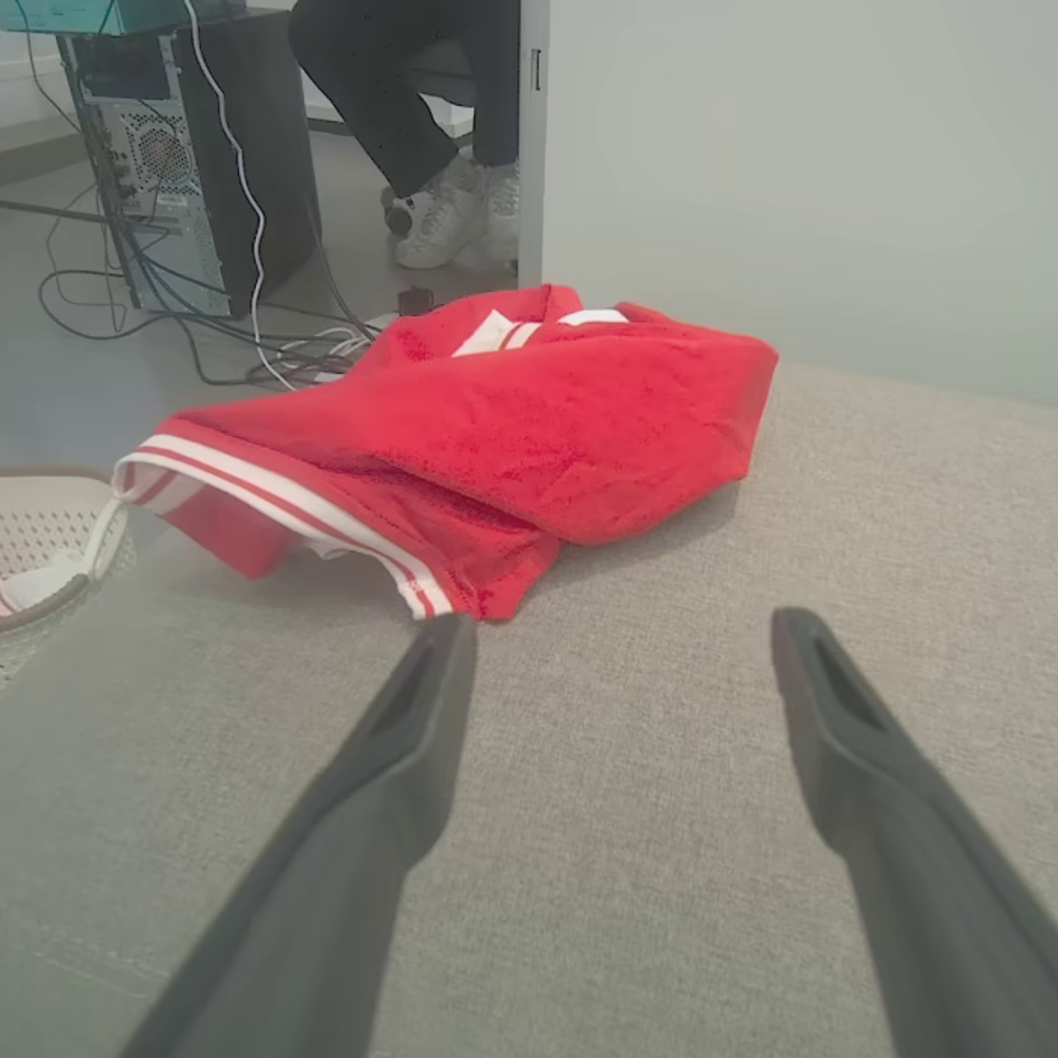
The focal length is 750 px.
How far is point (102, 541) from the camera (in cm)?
64.5
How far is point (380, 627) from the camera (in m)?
0.294
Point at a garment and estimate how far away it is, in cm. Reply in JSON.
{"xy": [518, 432], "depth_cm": 27.8}
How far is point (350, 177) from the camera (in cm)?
228.5
